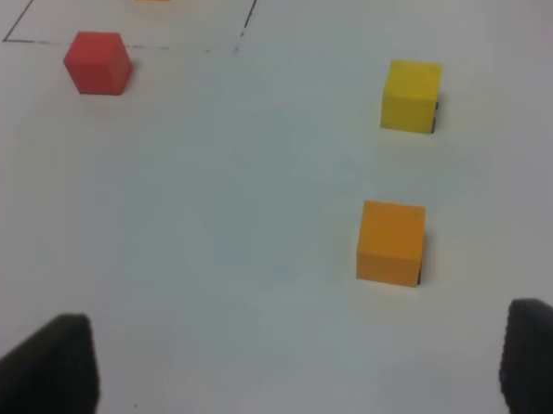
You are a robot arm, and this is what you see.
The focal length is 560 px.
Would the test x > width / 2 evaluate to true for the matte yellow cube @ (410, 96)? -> yes
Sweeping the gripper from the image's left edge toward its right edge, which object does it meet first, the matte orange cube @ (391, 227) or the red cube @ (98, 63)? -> the red cube
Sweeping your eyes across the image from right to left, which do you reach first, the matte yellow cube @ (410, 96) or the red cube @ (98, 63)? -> the matte yellow cube
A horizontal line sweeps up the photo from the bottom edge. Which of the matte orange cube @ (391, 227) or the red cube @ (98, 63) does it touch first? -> the matte orange cube
